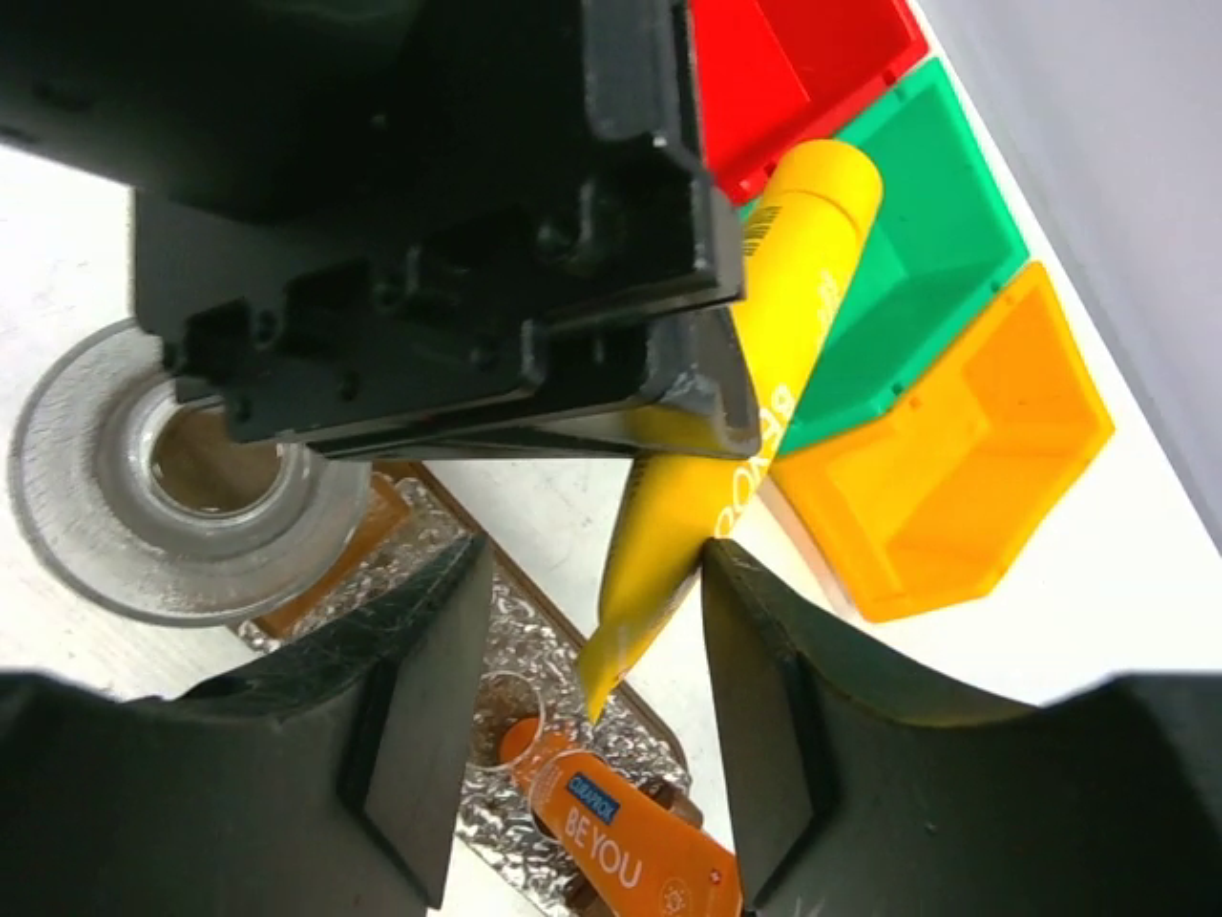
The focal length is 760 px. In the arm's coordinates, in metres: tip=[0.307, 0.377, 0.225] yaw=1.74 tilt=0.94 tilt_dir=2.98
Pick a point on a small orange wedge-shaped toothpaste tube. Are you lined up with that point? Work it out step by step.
Small orange wedge-shaped toothpaste tube: at (652, 864)
Where the gripper would land, going straight down: (592, 550)
Gap right in the picture ~ 0.049 m
Gap up in the picture ~ -0.107 m
Picture right, in the arm's axes = (cos(yaw), sin(yaw)) = (cos(1.74), sin(1.74)) = (-0.168, 0.986)
Picture up, in the arm's axes = (-sin(yaw), cos(yaw)) = (-0.986, -0.168)
Move = gap right * picture right + gap up * picture up = 0.049 * (-0.168, 0.986) + (-0.107) * (-0.986, -0.168) = (0.097, 0.066) m
New position = tip + move = (0.307, 0.377) + (0.097, 0.066) = (0.404, 0.443) m
Distance to move = sqrt(0.097**2 + 0.066**2) = 0.117 m
Lined up (within 0.02 m)? 0.117 >= 0.02, so no
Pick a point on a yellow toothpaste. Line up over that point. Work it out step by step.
Yellow toothpaste: at (808, 228)
Where the gripper would land, going straight down: (592, 550)
Gap right in the picture ~ 0.053 m
Gap up in the picture ~ 0.070 m
Picture right, in the arm's axes = (cos(yaw), sin(yaw)) = (cos(1.74), sin(1.74)) = (-0.168, 0.986)
Picture up, in the arm's axes = (-sin(yaw), cos(yaw)) = (-0.986, -0.168)
Move = gap right * picture right + gap up * picture up = 0.053 * (-0.168, 0.986) + 0.070 * (-0.986, -0.168) = (-0.078, 0.040) m
New position = tip + move = (0.307, 0.377) + (-0.078, 0.040) = (0.229, 0.417) m
Distance to move = sqrt((-0.078)**2 + 0.040**2) = 0.088 m
Already lined up (within 0.02 m)? 0.088 >= 0.02, so no
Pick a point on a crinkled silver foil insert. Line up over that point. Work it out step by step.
Crinkled silver foil insert: at (499, 830)
Where the gripper would land, going straight down: (592, 550)
Gap right in the picture ~ 0.019 m, ignoring height (the point only appears left of the landing spot because of the viewpoint)
Gap up in the picture ~ -0.118 m
Picture right, in the arm's axes = (cos(yaw), sin(yaw)) = (cos(1.74), sin(1.74)) = (-0.168, 0.986)
Picture up, in the arm's axes = (-sin(yaw), cos(yaw)) = (-0.986, -0.168)
Move = gap right * picture right + gap up * picture up = 0.019 * (-0.168, 0.986) + (-0.118) * (-0.986, -0.168) = (0.113, 0.039) m
New position = tip + move = (0.307, 0.377) + (0.113, 0.039) = (0.420, 0.416) m
Distance to move = sqrt(0.113**2 + 0.039**2) = 0.120 m
Already lined up (within 0.02 m)? 0.120 >= 0.02, so no
